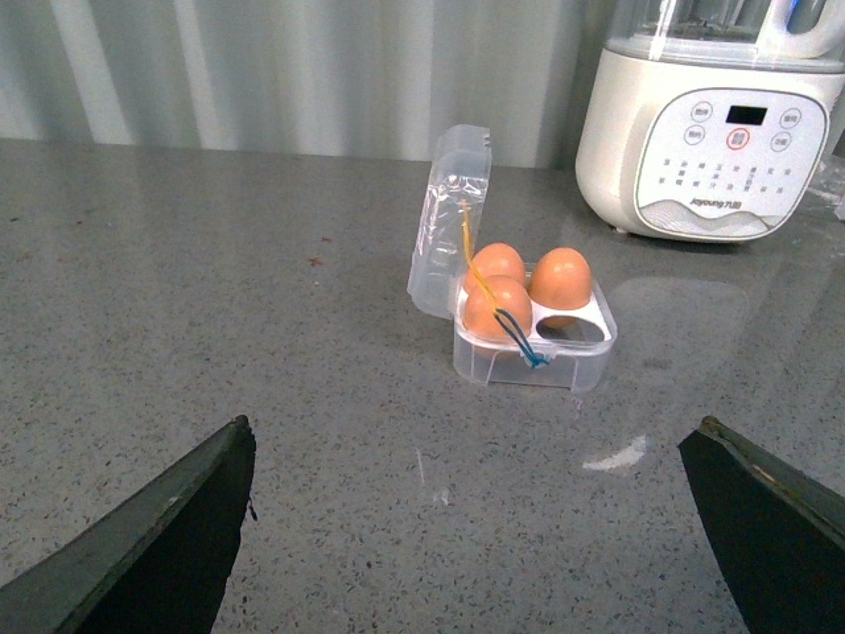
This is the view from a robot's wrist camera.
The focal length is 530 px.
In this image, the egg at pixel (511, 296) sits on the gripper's right.
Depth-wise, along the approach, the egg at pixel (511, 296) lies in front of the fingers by 19.9 cm.
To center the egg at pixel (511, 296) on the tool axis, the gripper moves 4.4 cm right and 7.1 cm down.
